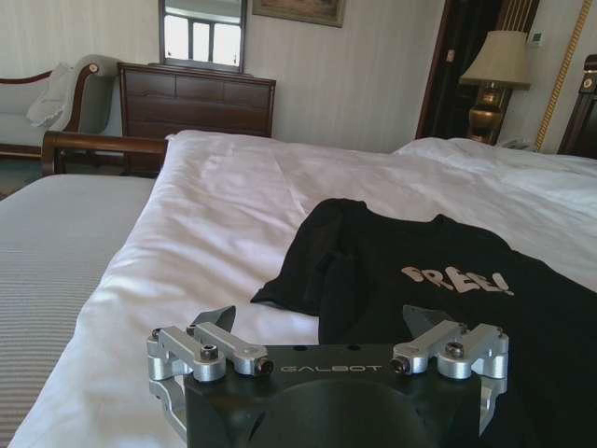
Prompt: The surface at (565, 329) from the surface at (575, 231), distance in meters? Roughly is fine.
Response: 0.5

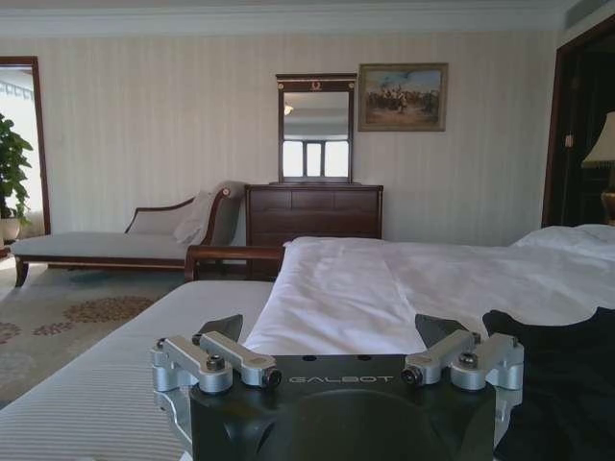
Prompt: The surface at (434, 133) from the surface at (63, 43), distance in meters? Roughly is fine.
Response: 3.6

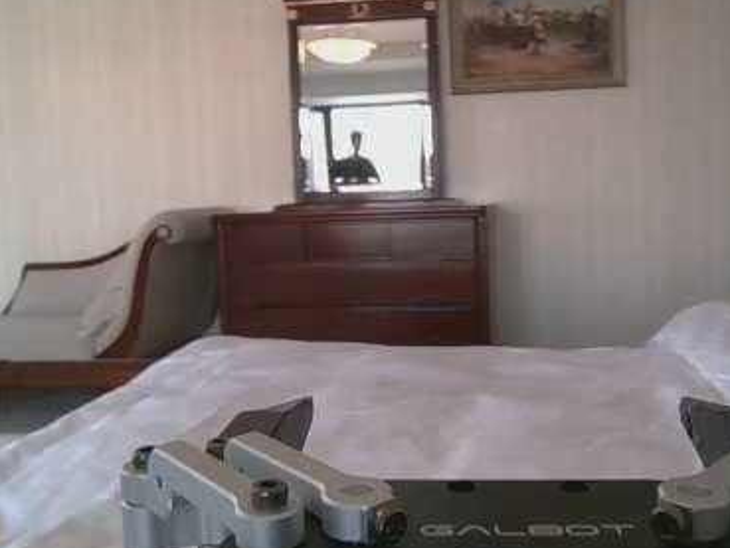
Prompt: The surface at (52, 216) from the surface at (305, 268), distance in meters? Roughly is fine.
Response: 1.5

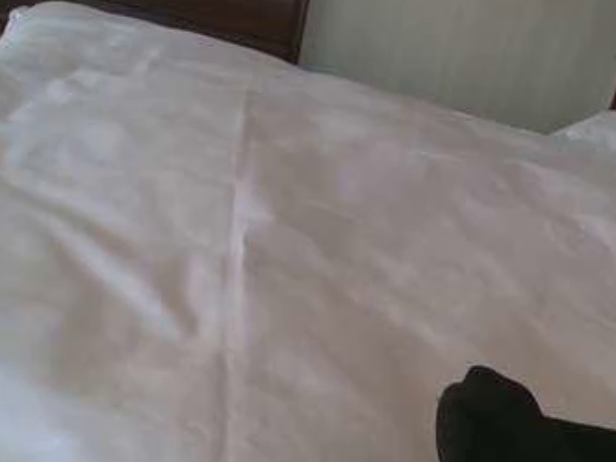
Prompt: The surface at (514, 301) from the surface at (286, 41), distance in meters? Roughly is fine.
Response: 2.4

